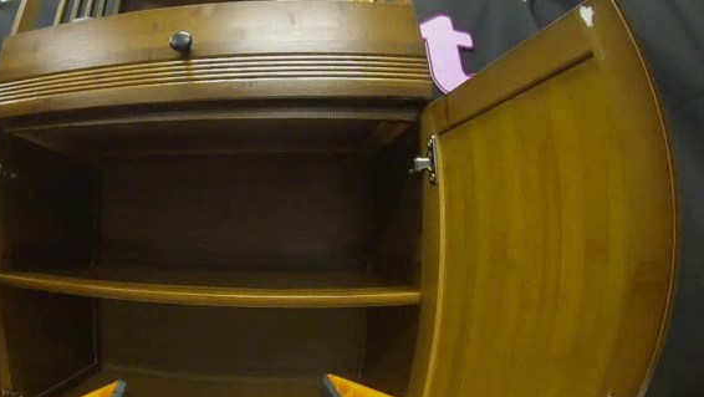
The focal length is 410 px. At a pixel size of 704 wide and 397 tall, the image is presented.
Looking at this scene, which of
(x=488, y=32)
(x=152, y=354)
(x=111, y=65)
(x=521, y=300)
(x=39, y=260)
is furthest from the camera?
(x=488, y=32)

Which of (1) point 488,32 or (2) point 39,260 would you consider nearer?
(2) point 39,260

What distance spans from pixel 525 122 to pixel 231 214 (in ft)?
2.116

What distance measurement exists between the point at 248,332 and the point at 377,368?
31.2 centimetres

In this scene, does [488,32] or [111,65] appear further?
[488,32]

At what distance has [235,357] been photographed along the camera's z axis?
795 mm

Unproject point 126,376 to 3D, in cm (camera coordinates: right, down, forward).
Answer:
(-46.6, 46.4, 70.0)

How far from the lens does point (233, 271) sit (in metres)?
0.676

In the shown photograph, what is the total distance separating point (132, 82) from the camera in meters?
0.392

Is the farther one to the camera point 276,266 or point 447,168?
point 276,266

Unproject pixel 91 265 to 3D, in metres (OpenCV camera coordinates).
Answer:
(-0.482, 0.151, 0.624)

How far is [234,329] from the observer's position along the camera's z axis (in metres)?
0.803

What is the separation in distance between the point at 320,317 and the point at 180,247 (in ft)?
1.146

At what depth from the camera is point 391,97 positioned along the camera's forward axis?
438mm

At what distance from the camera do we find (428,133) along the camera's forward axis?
1.506ft

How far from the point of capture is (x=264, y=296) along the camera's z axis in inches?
16.66

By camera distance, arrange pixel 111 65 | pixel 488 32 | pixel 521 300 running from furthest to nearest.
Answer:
pixel 488 32, pixel 111 65, pixel 521 300

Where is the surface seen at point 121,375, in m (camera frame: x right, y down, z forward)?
(-0.483, 0.466, 0.704)

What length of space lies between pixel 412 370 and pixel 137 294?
14.22 inches

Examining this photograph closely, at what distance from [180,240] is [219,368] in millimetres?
346

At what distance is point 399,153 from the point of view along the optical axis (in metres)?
0.585

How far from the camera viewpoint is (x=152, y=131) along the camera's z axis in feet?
1.539

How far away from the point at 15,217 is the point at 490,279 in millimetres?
608
